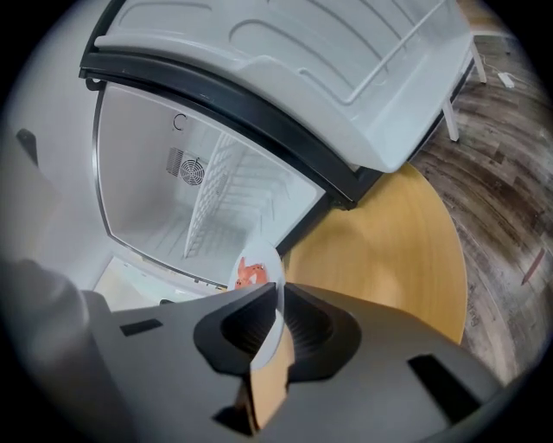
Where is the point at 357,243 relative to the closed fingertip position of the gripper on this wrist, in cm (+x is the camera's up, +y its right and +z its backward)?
(1.9, 11.3, -5.7)

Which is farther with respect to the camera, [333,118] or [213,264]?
[213,264]

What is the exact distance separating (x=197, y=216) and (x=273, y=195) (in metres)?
0.211

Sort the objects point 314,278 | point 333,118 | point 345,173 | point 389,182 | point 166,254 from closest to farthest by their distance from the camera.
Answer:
point 333,118, point 345,173, point 389,182, point 314,278, point 166,254

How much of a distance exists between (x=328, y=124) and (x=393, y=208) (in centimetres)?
13.2

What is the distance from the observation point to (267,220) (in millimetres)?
341

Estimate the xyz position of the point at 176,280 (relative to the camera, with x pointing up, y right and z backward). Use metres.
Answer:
(-0.868, -1.466, -1.458)

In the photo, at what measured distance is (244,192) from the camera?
398 mm

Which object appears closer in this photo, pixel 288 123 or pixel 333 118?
pixel 333 118

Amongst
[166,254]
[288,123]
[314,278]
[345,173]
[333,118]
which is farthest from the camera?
[166,254]

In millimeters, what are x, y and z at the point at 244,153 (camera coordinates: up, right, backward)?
(178, -99, -327)

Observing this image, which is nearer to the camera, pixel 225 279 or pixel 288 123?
pixel 288 123

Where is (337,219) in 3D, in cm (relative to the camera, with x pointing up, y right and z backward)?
(0.0, 9.7, -21.2)

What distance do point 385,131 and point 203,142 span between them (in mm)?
394

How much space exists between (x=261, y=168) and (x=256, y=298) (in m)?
0.343

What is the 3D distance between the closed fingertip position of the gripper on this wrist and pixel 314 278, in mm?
123

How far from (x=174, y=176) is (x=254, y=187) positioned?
0.267 meters

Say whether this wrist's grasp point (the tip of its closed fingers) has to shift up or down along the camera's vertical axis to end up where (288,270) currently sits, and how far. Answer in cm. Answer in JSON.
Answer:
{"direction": "down", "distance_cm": 5.7}

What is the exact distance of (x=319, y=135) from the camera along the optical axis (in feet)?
0.340

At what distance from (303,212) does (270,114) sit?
15.6 centimetres

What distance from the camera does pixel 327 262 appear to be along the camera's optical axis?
0.635ft

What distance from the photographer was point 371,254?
0.460ft

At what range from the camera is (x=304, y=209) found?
0.708ft

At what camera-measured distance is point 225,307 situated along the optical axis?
2.39 inches

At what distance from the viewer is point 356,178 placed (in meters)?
0.132

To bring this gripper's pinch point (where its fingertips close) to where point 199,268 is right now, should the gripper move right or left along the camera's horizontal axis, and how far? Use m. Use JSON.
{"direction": "left", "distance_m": 0.226}

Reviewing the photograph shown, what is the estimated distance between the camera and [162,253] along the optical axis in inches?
11.14
